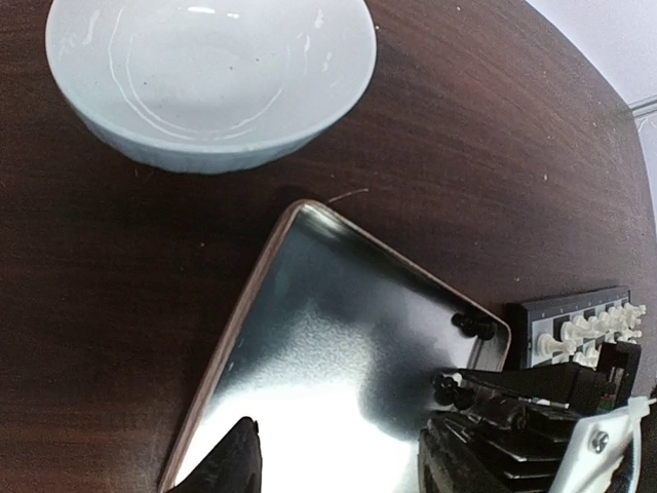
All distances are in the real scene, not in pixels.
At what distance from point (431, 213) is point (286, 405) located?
136mm

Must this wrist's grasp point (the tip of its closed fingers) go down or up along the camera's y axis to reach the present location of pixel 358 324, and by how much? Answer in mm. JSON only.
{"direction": "up", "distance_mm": 19}

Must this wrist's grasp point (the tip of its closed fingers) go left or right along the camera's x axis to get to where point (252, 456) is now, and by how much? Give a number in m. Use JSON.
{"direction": "left", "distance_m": 0.025}

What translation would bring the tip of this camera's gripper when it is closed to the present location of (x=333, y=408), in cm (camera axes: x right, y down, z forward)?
(-0.4, 2.3, 7.0)

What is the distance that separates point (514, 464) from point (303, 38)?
0.173 metres

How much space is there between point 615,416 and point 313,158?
0.558ft

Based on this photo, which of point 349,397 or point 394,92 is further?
point 394,92

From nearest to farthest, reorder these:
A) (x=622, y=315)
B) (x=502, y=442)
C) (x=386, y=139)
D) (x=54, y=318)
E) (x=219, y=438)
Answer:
(x=502, y=442), (x=54, y=318), (x=219, y=438), (x=386, y=139), (x=622, y=315)

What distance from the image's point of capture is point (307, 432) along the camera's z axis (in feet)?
0.510

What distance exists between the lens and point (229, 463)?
6.7 centimetres

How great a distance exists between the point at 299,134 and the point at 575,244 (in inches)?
12.53

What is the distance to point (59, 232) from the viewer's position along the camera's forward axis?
11.5 cm

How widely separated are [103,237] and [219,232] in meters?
0.053

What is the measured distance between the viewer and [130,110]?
0.391ft

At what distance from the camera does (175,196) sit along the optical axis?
0.140 m

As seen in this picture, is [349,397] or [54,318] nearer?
[54,318]

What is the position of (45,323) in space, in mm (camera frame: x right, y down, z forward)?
(-124, 28, 109)

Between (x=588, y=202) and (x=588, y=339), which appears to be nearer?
(x=588, y=339)

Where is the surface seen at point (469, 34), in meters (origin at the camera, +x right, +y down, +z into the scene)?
(0.119, -0.201, 0.254)

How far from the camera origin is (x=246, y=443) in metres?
0.079

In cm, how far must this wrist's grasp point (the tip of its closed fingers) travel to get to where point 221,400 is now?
7.2

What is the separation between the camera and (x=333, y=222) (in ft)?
0.564

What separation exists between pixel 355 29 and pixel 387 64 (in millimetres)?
96

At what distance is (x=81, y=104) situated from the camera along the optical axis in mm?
71

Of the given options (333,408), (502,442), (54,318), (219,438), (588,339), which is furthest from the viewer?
(588,339)

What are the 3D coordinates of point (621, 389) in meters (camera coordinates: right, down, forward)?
(0.122, 0.057, 0.106)

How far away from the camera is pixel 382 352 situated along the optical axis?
0.179 m
